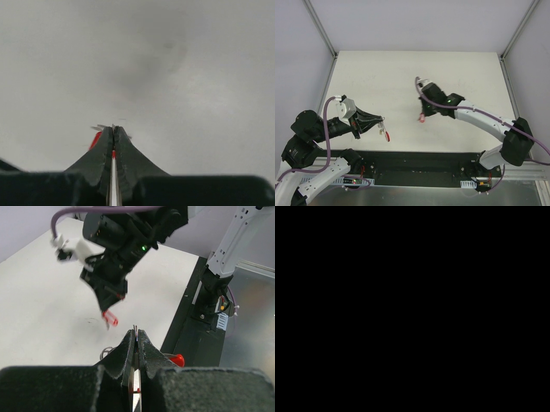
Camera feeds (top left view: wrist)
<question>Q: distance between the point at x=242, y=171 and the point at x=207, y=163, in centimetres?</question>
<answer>4.1 centimetres</answer>
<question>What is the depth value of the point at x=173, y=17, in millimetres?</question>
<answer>247 millimetres</answer>
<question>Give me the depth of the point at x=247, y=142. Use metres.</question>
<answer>0.268 metres</answer>
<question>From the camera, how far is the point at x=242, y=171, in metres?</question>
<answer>0.275 metres</answer>
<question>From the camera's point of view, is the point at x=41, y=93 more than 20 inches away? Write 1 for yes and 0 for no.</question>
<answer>0</answer>
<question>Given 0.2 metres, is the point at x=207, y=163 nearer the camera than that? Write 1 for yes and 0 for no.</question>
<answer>0</answer>
